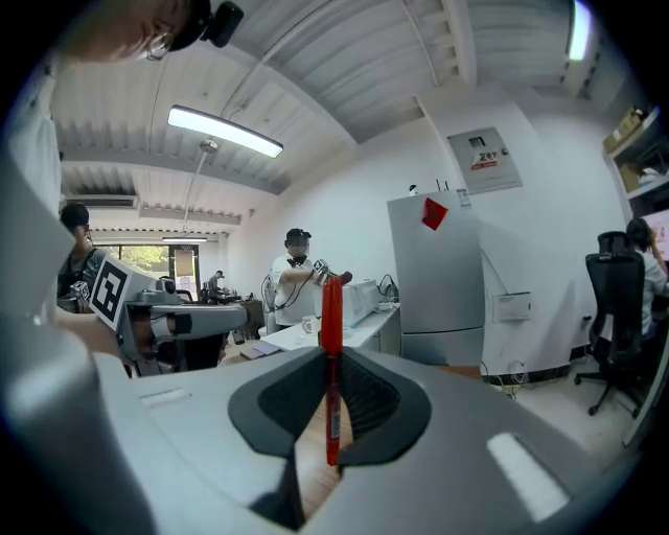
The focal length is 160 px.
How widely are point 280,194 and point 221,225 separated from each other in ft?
6.980

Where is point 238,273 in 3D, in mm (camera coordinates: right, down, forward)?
(-2588, 162, 3825)

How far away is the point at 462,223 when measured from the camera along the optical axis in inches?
29.39

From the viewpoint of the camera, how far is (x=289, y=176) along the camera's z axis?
249.3cm

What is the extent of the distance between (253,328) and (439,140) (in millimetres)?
4028

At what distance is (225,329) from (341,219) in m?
1.929

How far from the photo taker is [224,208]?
10.094 ft

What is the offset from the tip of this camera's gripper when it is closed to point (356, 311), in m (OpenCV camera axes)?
(0.138, 0.225, 0.847)

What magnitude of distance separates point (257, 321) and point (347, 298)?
111.22 inches

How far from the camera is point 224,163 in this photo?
1.826 metres

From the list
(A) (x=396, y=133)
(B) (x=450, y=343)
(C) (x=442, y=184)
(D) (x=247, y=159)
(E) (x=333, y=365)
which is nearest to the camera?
(E) (x=333, y=365)

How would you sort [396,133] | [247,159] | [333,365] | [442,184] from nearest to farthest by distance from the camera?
[333,365] < [442,184] < [396,133] < [247,159]

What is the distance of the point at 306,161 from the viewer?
217.0 centimetres

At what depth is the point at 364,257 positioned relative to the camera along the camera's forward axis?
1.782 metres

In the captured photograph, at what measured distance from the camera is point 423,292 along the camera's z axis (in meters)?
0.845

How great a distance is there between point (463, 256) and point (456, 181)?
820 millimetres

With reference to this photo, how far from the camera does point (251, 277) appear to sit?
3.387 meters

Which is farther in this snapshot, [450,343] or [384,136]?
[384,136]

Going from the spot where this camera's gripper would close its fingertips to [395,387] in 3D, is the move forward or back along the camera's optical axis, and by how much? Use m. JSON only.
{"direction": "back", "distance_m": 0.047}

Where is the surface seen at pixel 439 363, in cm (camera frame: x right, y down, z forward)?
(65.2, 60.4, 79.7)

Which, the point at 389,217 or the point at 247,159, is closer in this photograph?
the point at 389,217

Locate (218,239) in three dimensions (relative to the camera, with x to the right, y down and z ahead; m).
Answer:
(-3.800, -0.892, 4.414)

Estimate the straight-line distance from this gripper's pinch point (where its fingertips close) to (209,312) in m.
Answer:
0.128

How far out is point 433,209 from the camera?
0.813 meters

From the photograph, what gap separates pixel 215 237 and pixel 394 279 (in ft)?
17.739

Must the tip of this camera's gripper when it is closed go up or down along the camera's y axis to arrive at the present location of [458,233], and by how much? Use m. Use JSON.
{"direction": "up", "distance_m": 0.245}

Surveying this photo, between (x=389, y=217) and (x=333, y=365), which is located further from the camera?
(x=389, y=217)
